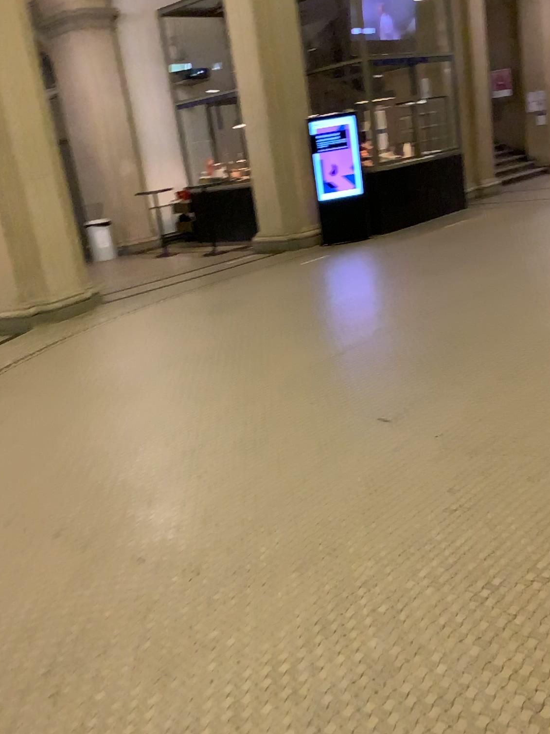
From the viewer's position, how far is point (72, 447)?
447cm

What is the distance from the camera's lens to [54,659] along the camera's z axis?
2.54m

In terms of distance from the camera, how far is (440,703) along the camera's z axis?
2.06 meters

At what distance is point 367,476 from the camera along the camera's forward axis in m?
3.51

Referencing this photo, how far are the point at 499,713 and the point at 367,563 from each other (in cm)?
87

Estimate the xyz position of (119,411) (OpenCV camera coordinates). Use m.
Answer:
(-0.99, 0.28, 4.97)

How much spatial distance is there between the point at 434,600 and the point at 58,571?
1.52m

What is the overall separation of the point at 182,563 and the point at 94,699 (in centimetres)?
76

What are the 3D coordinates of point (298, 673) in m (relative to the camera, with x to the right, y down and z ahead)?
(0.07, 0.90, 2.27)

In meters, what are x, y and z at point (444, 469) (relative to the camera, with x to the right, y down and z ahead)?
(0.76, 0.46, 3.45)

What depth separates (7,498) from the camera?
3.92m

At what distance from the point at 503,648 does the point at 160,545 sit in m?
1.48

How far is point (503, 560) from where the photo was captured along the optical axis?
8.76 feet

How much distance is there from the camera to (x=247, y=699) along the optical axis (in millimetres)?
2199

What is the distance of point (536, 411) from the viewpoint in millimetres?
3905

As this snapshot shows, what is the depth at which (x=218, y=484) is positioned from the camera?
369 cm
